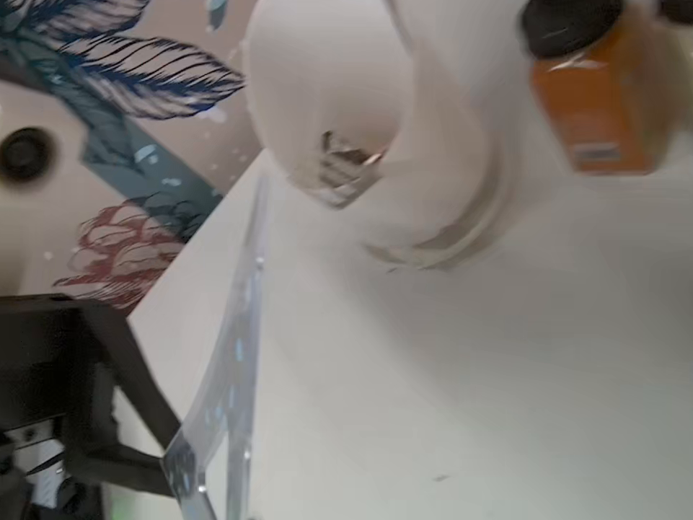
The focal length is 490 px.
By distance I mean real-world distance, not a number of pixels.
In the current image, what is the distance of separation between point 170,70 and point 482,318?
456mm

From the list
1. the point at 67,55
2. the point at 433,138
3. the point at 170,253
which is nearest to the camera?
the point at 433,138

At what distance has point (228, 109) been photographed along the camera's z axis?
2.035 feet

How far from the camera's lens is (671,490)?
0.236 meters

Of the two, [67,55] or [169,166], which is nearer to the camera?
[67,55]

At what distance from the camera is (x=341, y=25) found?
303 mm

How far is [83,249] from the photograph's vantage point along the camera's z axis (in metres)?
0.600

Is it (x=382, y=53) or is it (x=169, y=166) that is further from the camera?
(x=169, y=166)

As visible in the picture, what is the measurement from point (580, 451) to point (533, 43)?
184 mm

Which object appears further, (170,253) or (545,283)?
(170,253)

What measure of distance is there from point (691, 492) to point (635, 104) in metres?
0.164

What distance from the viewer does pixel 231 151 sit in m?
0.643

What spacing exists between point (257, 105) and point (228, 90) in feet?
1.073

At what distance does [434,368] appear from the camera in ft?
1.041

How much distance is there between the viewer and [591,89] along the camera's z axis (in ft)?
0.907

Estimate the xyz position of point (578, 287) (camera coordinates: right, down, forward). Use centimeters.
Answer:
(11.9, 1.5, 29.9)

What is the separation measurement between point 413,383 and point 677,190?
0.163 meters

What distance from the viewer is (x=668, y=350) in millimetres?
263

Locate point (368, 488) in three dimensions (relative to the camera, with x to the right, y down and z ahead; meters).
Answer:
(0.011, 0.129, 0.300)

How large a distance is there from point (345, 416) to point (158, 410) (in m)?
0.195

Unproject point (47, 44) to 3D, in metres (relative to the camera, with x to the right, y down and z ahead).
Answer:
(-0.330, -0.226, 0.487)

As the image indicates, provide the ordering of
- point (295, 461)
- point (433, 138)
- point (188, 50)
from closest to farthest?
point (433, 138), point (295, 461), point (188, 50)

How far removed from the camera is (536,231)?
32.9 cm
